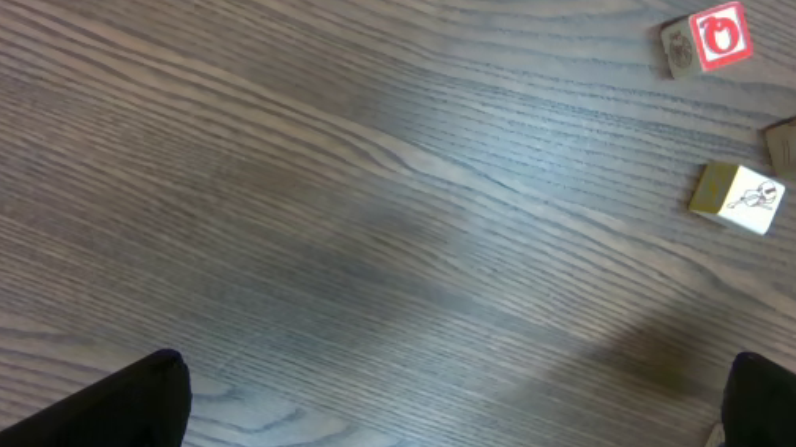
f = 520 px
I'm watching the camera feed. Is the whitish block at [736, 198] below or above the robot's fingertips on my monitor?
above
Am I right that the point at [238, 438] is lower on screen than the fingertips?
yes
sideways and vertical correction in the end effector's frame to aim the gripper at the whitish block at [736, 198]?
right 15.4 cm, down 4.7 cm
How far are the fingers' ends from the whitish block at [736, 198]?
23.7 cm
